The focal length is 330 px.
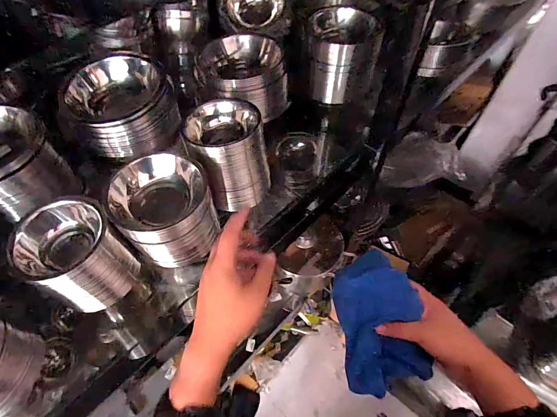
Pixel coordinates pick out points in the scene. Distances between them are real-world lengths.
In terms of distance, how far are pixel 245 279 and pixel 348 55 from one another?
514 millimetres

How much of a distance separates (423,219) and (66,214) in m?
1.202

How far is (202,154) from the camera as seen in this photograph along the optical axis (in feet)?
1.587

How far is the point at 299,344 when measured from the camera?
139.0 cm

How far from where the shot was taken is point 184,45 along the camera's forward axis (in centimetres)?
69.7

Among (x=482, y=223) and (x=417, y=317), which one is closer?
(x=417, y=317)

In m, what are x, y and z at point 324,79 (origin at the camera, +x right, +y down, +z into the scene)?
(0.096, -0.276, 0.722)

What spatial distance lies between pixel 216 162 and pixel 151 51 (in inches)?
13.62

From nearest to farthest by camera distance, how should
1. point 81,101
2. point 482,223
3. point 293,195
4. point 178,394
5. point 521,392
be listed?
point 178,394 → point 521,392 → point 81,101 → point 293,195 → point 482,223

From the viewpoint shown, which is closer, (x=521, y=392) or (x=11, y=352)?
(x=11, y=352)

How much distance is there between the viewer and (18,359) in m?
0.349

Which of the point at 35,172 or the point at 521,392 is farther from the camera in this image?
the point at 35,172

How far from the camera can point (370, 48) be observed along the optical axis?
2.272 ft

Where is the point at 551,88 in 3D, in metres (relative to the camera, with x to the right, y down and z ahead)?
(0.815, -0.363, 1.091)

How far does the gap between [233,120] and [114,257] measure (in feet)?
0.866

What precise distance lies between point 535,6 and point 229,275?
5.065ft

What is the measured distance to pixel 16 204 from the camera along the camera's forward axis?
484 millimetres

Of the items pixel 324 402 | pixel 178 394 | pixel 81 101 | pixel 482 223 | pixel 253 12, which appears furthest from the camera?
pixel 324 402

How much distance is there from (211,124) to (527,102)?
4.821ft

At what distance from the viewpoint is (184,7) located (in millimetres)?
658

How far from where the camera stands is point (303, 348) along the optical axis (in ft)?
4.573

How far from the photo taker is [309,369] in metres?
1.382

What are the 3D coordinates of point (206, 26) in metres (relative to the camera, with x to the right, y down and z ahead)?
(-0.156, -0.390, 0.699)
